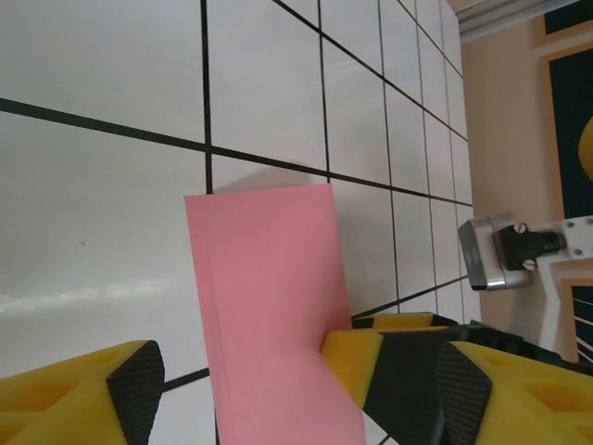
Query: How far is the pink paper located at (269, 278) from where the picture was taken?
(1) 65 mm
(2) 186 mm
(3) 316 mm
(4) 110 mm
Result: 2
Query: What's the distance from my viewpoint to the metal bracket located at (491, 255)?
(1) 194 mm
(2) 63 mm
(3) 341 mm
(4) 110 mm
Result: 1
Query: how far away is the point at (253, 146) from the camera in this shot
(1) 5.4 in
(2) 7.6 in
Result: 2
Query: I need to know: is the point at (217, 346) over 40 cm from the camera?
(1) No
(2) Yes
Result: 1
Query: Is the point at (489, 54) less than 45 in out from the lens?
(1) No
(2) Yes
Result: 2
